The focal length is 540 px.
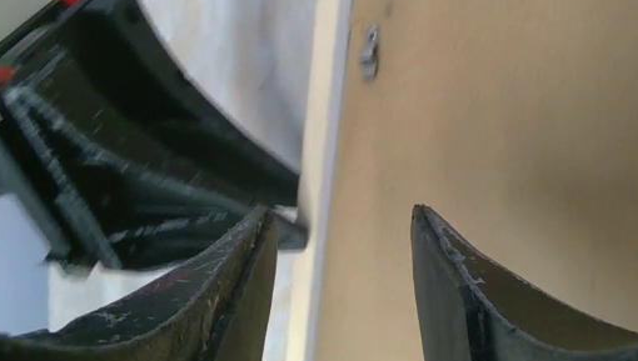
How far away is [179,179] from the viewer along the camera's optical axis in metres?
0.210

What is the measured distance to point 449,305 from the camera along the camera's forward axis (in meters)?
0.094

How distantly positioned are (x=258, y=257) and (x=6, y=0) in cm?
14.4

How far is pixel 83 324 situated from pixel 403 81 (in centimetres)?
15.3

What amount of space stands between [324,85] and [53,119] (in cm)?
10.3

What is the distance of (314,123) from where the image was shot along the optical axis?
9.24 inches

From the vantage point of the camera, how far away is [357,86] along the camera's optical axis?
0.723 feet

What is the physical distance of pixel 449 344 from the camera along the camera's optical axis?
3.70 inches

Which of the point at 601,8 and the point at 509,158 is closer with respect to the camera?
the point at 601,8

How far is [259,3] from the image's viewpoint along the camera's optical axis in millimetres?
294

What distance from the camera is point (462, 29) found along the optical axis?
0.596 feet

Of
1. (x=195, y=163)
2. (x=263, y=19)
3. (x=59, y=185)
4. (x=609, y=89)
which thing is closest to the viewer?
(x=609, y=89)

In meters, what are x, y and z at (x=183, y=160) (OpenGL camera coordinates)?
(-0.052, 0.008, -0.213)

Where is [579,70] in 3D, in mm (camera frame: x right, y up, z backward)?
(76, 32, -150)

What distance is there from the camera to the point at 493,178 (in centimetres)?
17.5

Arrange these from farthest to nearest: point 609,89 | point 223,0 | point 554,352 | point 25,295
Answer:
point 25,295, point 223,0, point 609,89, point 554,352

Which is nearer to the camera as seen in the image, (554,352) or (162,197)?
(554,352)

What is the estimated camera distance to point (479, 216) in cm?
18.0

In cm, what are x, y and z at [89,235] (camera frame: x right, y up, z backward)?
(-9.0, -2.1, -22.1)

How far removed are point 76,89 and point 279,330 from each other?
151mm

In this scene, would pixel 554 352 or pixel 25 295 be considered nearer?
pixel 554 352

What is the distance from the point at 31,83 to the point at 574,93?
0.167 meters

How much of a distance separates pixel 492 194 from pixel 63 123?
144mm
